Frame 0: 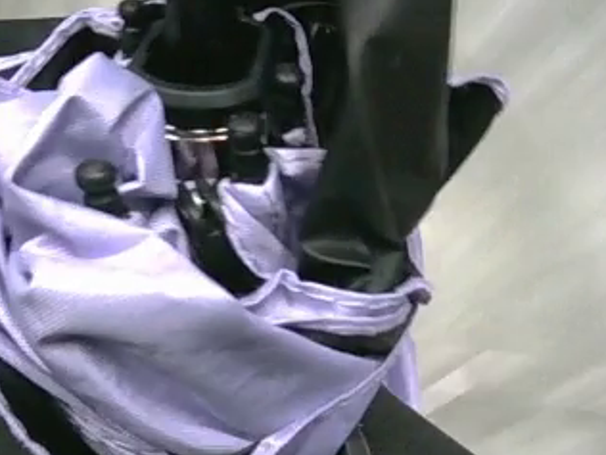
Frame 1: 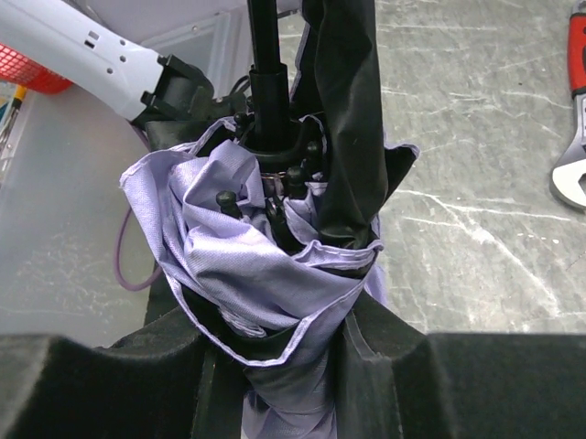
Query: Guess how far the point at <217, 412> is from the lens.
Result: 9.3 cm
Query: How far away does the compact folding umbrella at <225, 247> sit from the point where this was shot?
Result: 7.8 cm
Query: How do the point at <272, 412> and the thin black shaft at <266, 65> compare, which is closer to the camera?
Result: The thin black shaft at <266, 65>
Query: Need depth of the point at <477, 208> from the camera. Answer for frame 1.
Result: 39.0 cm
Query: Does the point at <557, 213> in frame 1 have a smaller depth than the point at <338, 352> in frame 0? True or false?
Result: False
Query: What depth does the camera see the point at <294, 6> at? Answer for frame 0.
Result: 9.8 cm
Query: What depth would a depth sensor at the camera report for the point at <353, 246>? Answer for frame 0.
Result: 9.1 cm
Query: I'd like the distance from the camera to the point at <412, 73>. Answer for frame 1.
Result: 48.3 cm
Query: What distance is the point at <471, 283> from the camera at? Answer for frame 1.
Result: 36.6 cm
